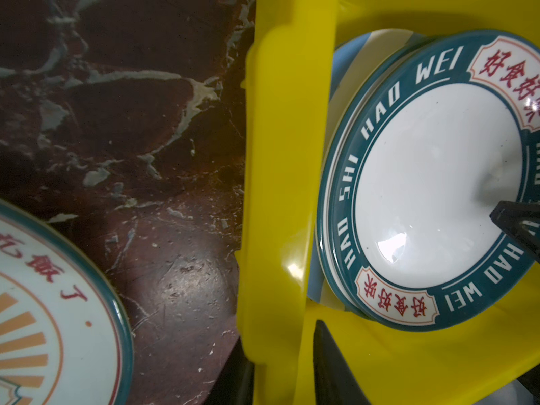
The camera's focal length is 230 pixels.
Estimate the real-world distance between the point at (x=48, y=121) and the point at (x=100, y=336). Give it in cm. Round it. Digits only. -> 11
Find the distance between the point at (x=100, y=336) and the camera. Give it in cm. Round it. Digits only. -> 14
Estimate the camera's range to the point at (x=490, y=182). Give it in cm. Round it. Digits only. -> 17
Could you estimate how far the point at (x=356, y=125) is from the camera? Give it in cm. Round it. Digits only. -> 13
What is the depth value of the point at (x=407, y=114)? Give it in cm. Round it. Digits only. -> 14
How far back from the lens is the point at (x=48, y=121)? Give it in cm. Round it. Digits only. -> 12
